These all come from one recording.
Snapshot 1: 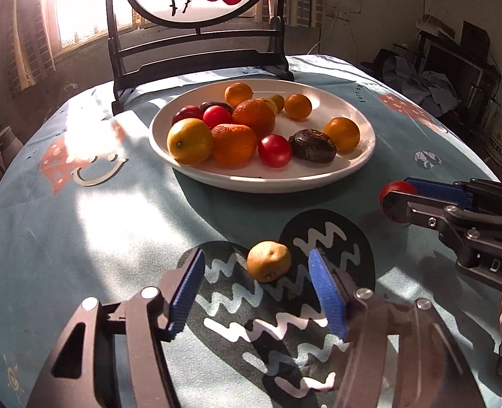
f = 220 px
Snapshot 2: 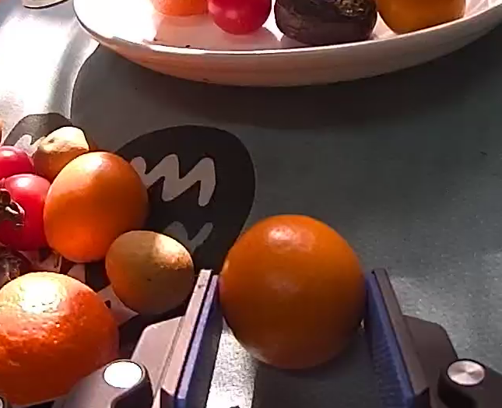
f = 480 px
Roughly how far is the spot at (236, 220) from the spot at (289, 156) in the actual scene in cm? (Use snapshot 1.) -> About 7.4 cm.
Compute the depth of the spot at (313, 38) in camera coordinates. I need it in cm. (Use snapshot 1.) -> Somewhere near 86.0 cm.
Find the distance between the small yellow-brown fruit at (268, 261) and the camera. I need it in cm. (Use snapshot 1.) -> 12.8 cm or so.
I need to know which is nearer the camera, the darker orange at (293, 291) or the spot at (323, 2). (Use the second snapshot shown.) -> The darker orange at (293, 291) is nearer the lens.
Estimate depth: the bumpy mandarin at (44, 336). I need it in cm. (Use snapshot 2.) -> The camera is 10.8 cm from the bumpy mandarin at (44, 336).
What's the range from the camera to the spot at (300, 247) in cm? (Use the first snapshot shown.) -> It's 15.7 cm away.
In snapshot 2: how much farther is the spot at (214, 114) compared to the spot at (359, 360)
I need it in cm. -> Roughly 7.3 cm farther from the camera.
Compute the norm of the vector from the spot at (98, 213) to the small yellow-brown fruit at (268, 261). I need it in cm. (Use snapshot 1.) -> Close to 16.4 cm.
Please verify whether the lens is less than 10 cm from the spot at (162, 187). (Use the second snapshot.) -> No
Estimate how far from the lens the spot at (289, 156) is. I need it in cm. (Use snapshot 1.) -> 18.9 cm or so.
